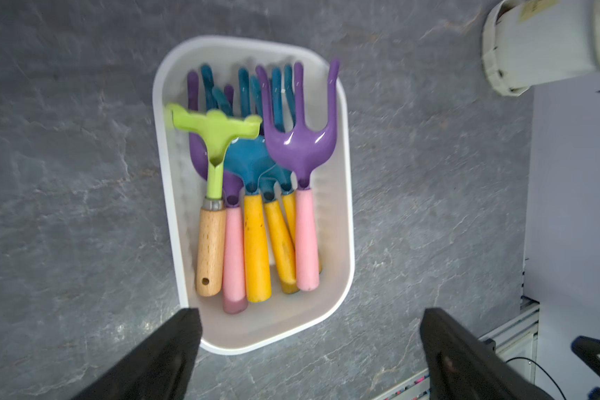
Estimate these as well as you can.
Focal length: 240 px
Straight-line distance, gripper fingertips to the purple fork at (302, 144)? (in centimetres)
15.7

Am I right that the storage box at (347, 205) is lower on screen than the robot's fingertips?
no

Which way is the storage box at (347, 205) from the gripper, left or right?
right

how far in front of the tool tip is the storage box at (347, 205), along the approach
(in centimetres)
14.3

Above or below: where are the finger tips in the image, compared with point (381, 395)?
above

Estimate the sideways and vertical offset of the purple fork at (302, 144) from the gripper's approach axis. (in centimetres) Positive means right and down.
[-0.4, -2.1]

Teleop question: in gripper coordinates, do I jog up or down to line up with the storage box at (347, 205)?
down

